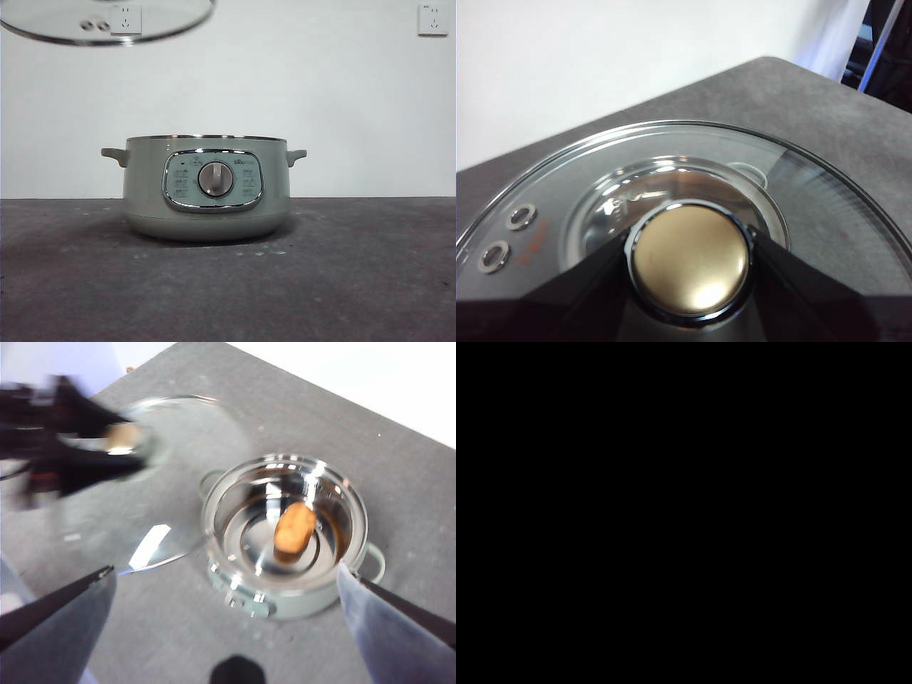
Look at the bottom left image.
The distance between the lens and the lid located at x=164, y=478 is 0.696 meters.
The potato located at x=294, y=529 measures 0.055 meters across.
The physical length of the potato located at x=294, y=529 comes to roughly 0.083 meters.
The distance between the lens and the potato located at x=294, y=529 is 0.492 meters.
